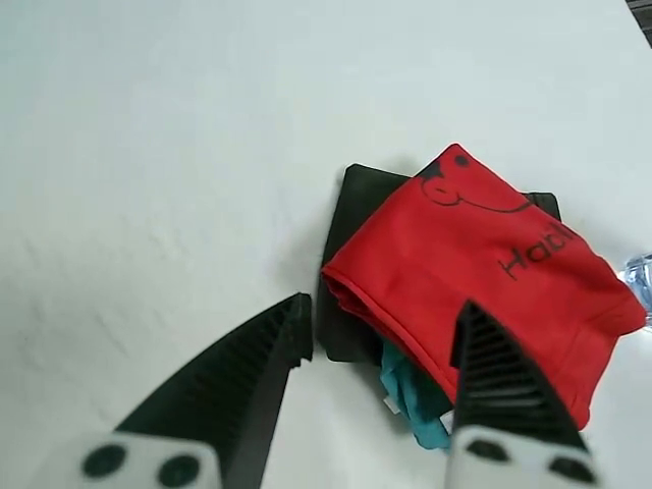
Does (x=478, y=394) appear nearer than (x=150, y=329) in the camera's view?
Yes

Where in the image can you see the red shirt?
[480,256]

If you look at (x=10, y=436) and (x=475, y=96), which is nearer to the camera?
(x=10, y=436)

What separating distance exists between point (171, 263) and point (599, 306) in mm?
294

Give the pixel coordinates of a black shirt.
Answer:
[352, 224]

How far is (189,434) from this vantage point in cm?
8.3

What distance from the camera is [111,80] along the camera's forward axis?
14.58 inches

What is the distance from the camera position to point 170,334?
323 mm

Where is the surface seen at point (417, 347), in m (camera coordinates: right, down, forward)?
(0.046, 0.059, 0.263)

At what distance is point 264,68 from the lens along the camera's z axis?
1.259ft

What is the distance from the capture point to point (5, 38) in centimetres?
37.5

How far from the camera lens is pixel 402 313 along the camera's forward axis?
0.266 meters

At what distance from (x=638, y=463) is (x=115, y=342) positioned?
37.7 centimetres

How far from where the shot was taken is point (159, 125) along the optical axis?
1.191 feet

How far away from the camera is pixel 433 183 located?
30.4 cm

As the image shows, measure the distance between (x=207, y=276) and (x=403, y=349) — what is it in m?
0.153

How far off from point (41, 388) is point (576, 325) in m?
0.355

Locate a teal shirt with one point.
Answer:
(418, 408)

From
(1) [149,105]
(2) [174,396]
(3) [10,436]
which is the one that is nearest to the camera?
(2) [174,396]

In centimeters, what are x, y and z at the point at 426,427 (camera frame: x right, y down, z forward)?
(5.7, 11.6, 29.3)
